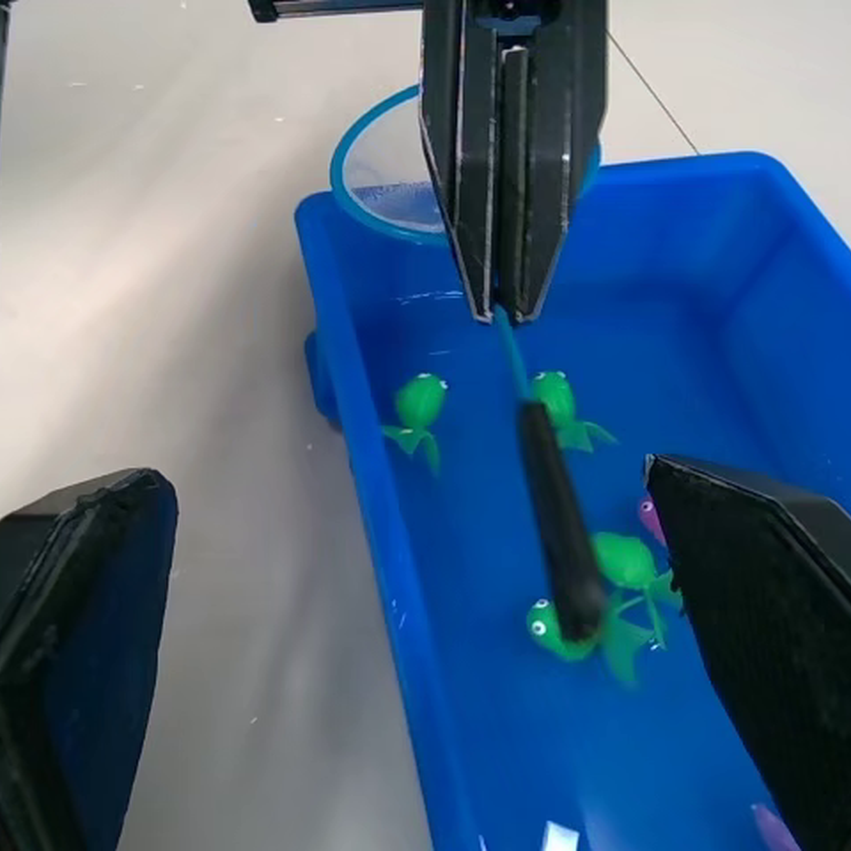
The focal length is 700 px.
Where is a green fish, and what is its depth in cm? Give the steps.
Pixel: (419, 399)
Endpoints: (409, 455), (418, 374)
Apparent span = sqrt((418 - 409)**2 + (455 - 374)**2) = 81 px
Real span ~ 3.1 cm
Distance from the camera = focal length * real span / apparent span = 700 * 3.1 / 81 = 26.8 cm
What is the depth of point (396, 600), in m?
0.18
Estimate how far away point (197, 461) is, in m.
0.27
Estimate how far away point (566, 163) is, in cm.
11.3
